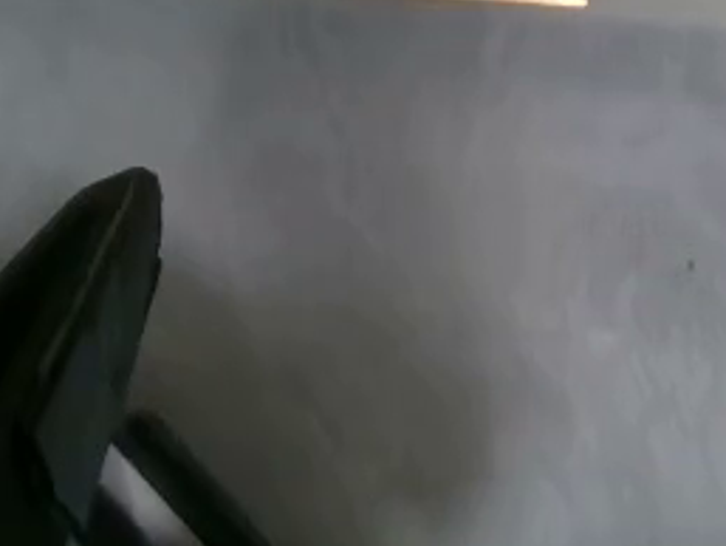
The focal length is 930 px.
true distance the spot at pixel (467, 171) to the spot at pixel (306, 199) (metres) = 0.121
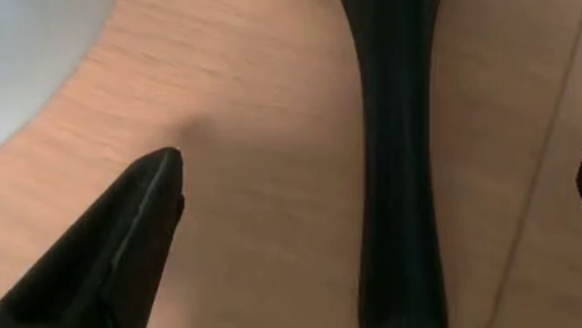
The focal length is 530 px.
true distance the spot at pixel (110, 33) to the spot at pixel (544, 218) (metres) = 0.142
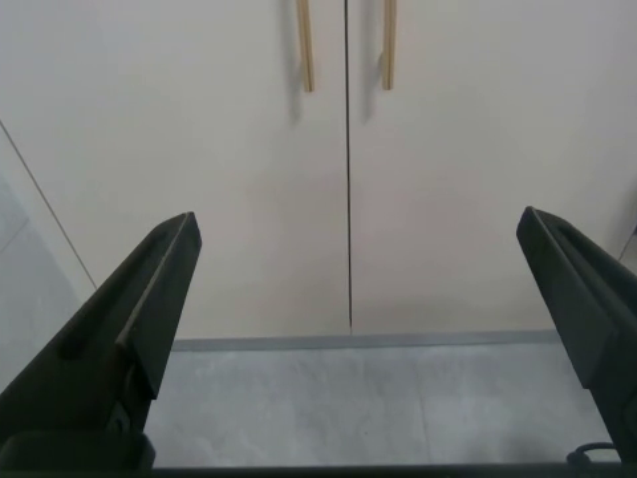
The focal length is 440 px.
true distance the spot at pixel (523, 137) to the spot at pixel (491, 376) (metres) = 0.447
